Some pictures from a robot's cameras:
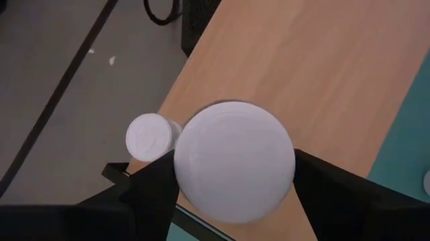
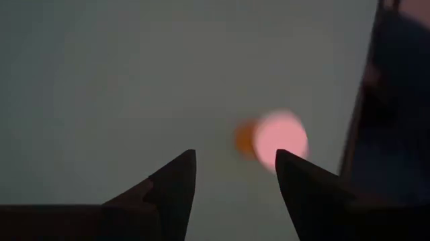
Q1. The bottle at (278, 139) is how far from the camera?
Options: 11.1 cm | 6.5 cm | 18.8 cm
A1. 18.8 cm

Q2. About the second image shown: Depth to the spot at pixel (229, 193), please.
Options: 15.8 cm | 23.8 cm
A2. 23.8 cm

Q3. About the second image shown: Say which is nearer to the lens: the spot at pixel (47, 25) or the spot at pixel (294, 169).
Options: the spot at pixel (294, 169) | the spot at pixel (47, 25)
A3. the spot at pixel (294, 169)

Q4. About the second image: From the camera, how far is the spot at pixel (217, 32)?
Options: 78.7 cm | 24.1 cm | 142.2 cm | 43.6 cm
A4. 24.1 cm

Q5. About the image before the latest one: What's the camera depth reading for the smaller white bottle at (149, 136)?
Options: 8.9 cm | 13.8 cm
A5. 13.8 cm

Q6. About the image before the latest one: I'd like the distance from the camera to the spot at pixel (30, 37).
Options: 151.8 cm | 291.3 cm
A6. 151.8 cm

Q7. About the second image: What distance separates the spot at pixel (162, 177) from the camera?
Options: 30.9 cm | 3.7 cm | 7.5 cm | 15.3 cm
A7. 7.5 cm

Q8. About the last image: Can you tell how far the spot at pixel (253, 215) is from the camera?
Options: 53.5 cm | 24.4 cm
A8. 24.4 cm

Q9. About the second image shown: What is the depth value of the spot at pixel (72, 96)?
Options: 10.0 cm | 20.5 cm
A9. 20.5 cm

